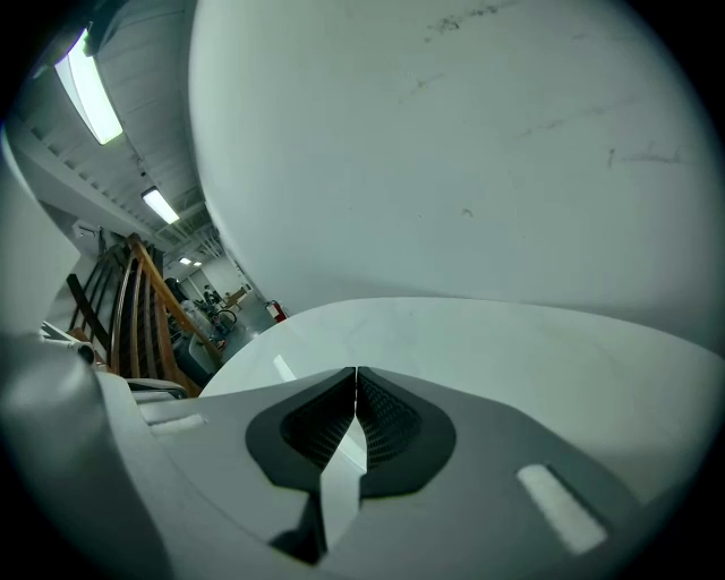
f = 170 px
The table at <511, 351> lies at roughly 14.1 centimeters from the camera.
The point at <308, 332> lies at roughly 36.2 centimeters from the camera.
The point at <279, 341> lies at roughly 38.4 centimeters from the camera.
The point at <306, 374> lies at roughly 25.4 centimeters from the camera.
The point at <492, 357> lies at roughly 14.9 centimeters from the camera.
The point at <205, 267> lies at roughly 334.5 centimeters from the camera.
